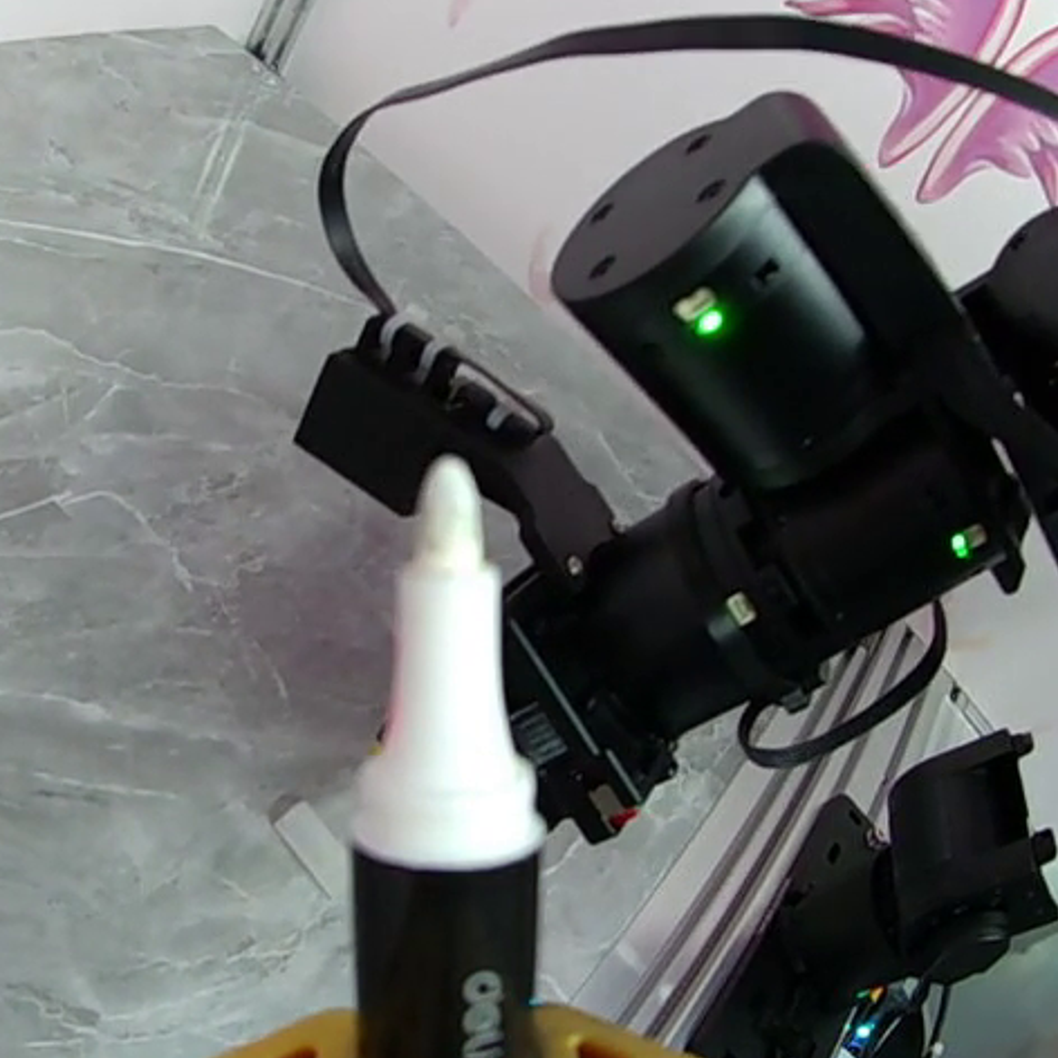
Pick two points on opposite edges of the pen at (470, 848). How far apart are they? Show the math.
True span ≈ 1.3 cm
Edge pixels: (355, 847), (538, 849)
Span in the image = √((538 - 355)² + (849 - 847)²) = 183 px
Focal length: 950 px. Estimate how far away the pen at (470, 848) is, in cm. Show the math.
Distance from the camera = focal length · true span / span in the image = 950 · 1.3 / 183 = 6.7 cm
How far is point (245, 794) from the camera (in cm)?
33.5
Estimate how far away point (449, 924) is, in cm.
6.2
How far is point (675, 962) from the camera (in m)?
0.381
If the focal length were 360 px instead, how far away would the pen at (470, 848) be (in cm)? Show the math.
Distance from the camera = focal length · true span / span in the image = 360 · 1.3 / 183 = 2.6 cm
